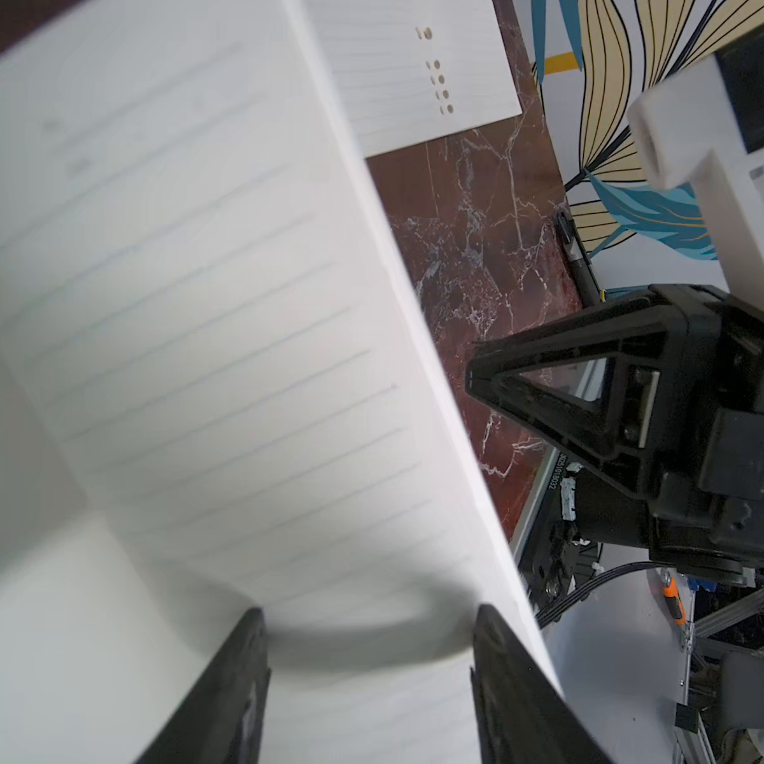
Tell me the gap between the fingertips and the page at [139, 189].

3.5 inches

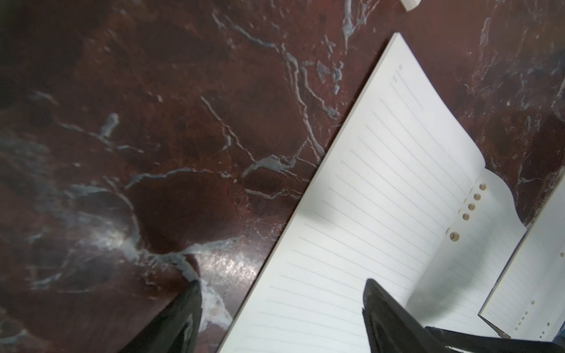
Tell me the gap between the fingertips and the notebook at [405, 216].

4.3 inches

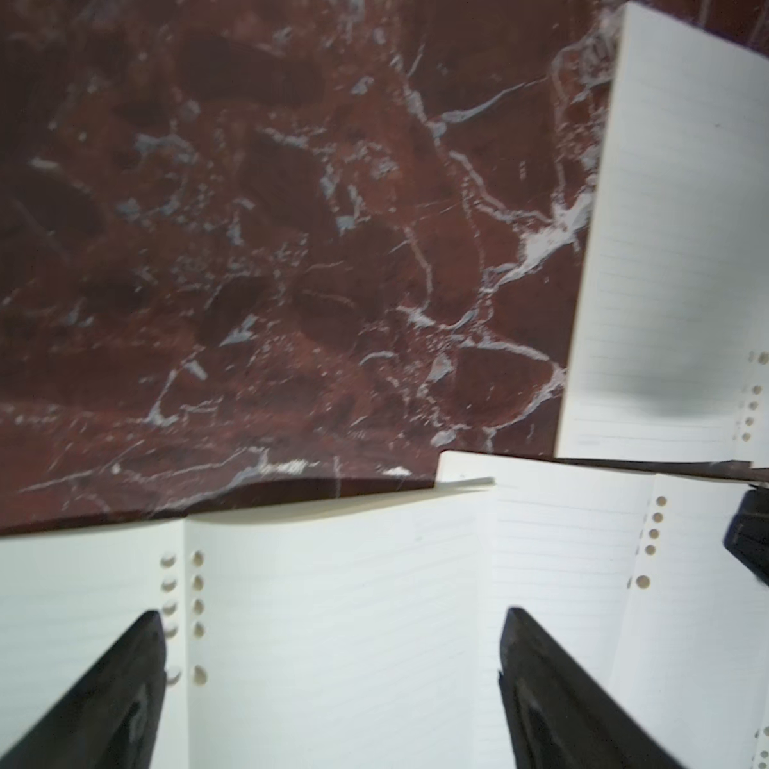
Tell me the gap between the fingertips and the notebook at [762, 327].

13.0 inches

